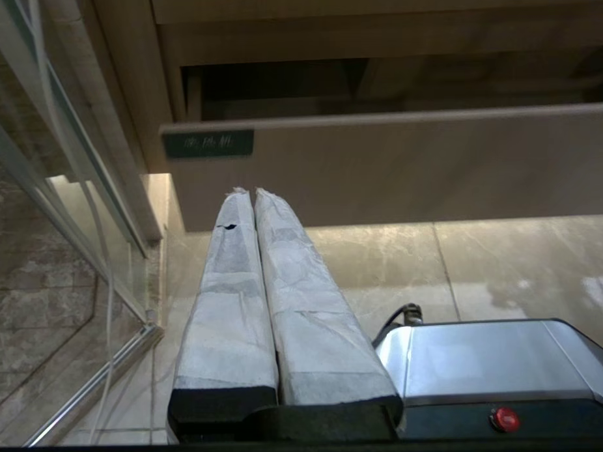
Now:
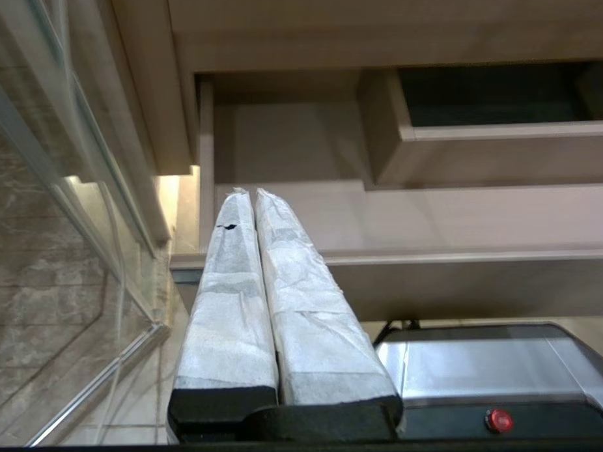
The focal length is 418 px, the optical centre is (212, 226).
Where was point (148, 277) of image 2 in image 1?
[140, 278]
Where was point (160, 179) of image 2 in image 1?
[150, 177]
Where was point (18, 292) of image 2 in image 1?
[7, 295]
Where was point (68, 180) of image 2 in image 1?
[50, 181]
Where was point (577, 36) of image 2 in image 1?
[577, 21]
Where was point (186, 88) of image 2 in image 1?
[173, 82]
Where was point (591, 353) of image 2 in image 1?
[594, 348]
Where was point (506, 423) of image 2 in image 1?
[512, 421]
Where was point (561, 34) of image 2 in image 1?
[561, 19]
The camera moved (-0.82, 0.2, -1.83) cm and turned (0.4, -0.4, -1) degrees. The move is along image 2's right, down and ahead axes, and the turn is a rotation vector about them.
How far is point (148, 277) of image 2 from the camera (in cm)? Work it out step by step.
In image 1: (140, 278)
Lens distortion: small
With the camera's turn undone = (140, 278) rotated by (-0.4, 0.4, 1) degrees = (142, 280)
Parallax in x = 142 - 148 = -6 px, too small to triangulate
Estimated depth ≈ 79.2 cm
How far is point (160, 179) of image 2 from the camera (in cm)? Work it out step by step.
In image 1: (150, 177)
Lens distortion: small
With the camera's turn undone = (150, 177) rotated by (-0.4, 0.4, 1) degrees = (154, 179)
Parallax in x = 154 - 160 = -6 px, too small to triangulate
Estimated depth ≈ 72.3 cm
